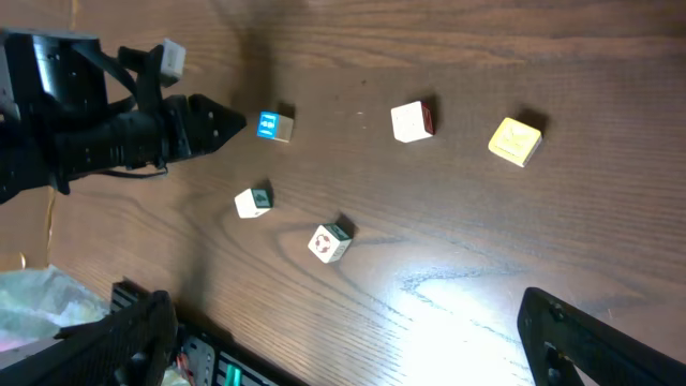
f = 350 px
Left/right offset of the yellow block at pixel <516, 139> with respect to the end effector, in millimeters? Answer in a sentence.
I'd say 141mm to the right.
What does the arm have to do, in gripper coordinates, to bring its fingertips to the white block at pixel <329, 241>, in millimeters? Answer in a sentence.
It's 13mm to the left, 132mm down and 244mm forward.
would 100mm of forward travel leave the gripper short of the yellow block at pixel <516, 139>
yes
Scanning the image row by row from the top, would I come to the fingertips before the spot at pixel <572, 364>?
Yes.
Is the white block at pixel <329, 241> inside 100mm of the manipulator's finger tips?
no
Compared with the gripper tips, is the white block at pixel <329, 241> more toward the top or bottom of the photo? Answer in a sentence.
The white block at pixel <329, 241> is nearer the top of the photo than the gripper tips.
